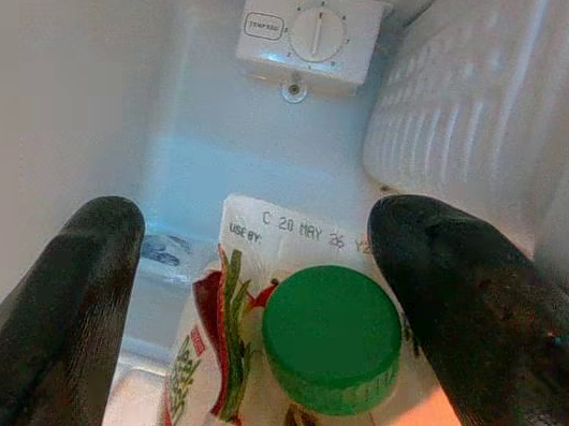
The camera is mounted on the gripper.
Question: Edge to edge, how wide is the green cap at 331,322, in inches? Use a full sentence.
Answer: A gripper closing on the green cap at 331,322 needs an opening of about 1.0 in.

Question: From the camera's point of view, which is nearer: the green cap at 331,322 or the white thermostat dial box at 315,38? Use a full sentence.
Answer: Comparing the green cap at 331,322 and the white thermostat dial box at 315,38, the smaller distance from the camera belongs to the green cap.

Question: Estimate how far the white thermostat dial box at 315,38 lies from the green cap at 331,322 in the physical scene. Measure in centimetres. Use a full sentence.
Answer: As the crow flies, the green cap at 331,322 to the white thermostat dial box at 315,38 is 20.0 cm.

